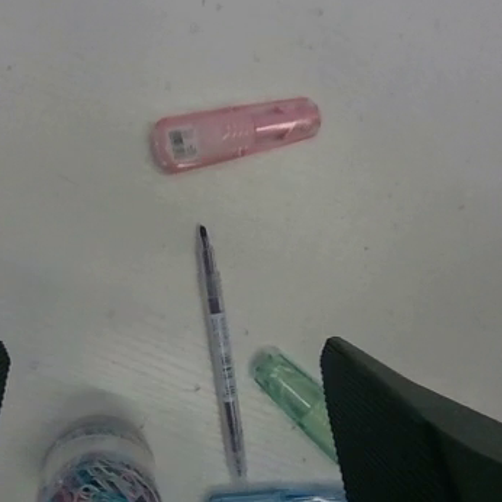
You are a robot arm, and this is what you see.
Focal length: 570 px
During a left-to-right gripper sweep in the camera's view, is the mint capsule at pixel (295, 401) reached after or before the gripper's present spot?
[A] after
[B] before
[A]
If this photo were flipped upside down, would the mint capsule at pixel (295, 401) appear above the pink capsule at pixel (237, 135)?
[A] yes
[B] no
[A]
